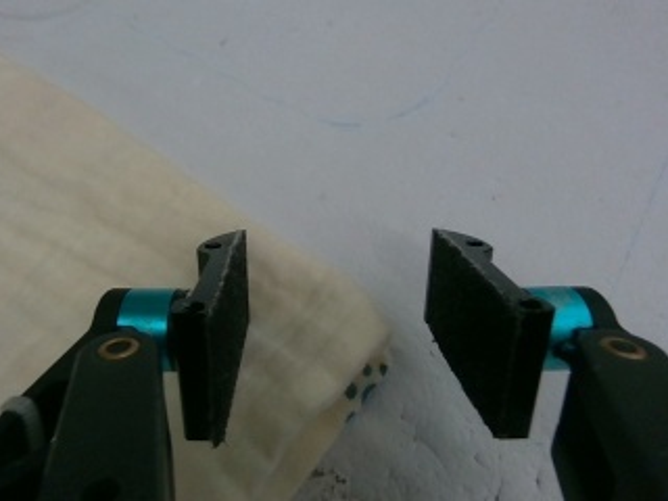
In camera coordinates, the surface at (426, 36) has a depth of 168 mm.
In camera coordinates, the surface at (172, 99) has a depth of 147 mm.
In camera coordinates, the surface at (633, 86) has a depth of 162 mm.
In camera coordinates, the surface at (153, 109) has a depth of 145 mm.
In camera coordinates, the surface at (341, 431) has a depth of 105 mm.
In camera coordinates, the surface at (278, 186) has a depth of 134 mm.
In this image, the depth of the surface at (435, 362) is roughly 114 mm.
The actual distance between the surface at (435, 362) and the surface at (426, 36) is close to 118 mm.
